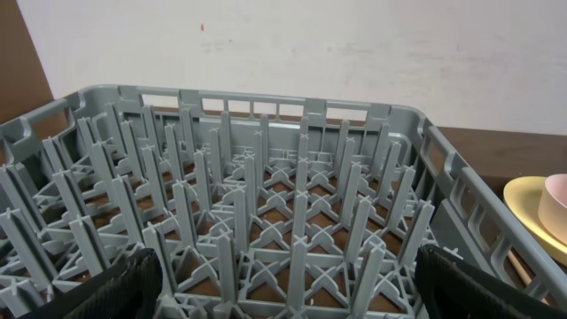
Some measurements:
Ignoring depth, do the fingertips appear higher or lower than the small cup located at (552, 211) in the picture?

Lower

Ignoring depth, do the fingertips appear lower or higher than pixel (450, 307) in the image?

Higher

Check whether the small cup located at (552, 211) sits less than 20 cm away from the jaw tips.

No

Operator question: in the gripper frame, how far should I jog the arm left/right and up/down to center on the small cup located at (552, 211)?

Right 30.8 cm, down 12.5 cm

